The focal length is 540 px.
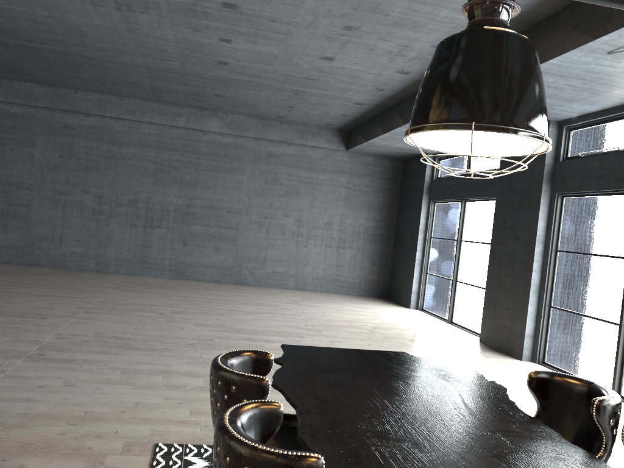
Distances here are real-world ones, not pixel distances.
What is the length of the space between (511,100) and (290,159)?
1222 centimetres

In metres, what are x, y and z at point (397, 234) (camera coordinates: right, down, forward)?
(2.31, 0.16, 14.59)

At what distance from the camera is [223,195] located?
13851mm

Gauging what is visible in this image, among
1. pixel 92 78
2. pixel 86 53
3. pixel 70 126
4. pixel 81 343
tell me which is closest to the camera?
pixel 81 343

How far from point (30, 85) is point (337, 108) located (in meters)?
7.30

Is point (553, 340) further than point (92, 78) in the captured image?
No

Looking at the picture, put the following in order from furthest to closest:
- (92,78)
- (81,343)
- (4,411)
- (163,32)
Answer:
(92,78)
(163,32)
(81,343)
(4,411)

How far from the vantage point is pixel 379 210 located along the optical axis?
1467cm

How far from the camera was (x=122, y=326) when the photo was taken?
7738 mm

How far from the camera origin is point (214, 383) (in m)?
2.31

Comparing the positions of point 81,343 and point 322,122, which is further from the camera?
point 322,122

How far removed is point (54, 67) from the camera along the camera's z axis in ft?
36.1

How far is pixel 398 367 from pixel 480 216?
8.08m

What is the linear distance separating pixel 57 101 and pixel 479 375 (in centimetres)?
1248

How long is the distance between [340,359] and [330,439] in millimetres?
1321

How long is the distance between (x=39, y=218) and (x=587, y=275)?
1178cm

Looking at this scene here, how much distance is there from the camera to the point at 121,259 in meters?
13.4

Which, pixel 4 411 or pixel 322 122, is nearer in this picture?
pixel 4 411

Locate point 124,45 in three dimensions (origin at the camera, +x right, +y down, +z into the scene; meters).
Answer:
(-3.08, -3.01, 8.88)

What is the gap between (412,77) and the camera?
348 inches

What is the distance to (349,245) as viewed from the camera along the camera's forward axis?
14528 millimetres

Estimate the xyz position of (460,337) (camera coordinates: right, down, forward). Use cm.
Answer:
(273, 201, 995)

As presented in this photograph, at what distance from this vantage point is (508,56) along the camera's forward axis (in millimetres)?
2120
